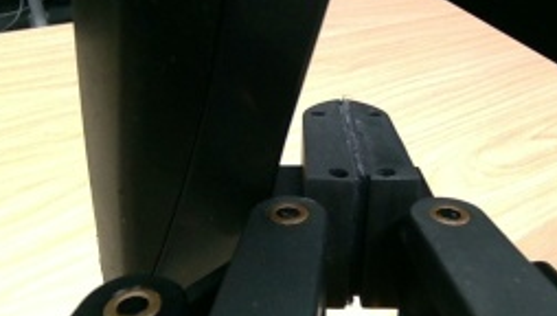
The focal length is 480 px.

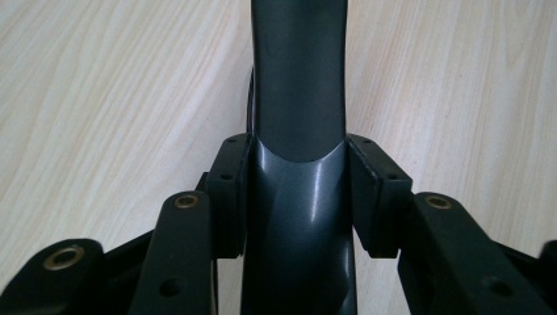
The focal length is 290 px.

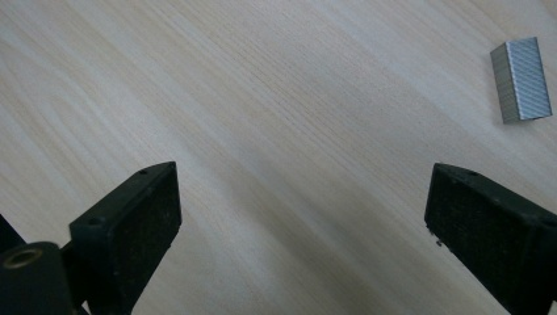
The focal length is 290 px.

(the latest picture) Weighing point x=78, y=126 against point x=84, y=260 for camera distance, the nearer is point x=84, y=260.
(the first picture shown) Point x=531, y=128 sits 412 mm from the camera.
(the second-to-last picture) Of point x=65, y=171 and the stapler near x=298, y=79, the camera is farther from point x=65, y=171.
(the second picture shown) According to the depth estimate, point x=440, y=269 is 57 mm from the camera.
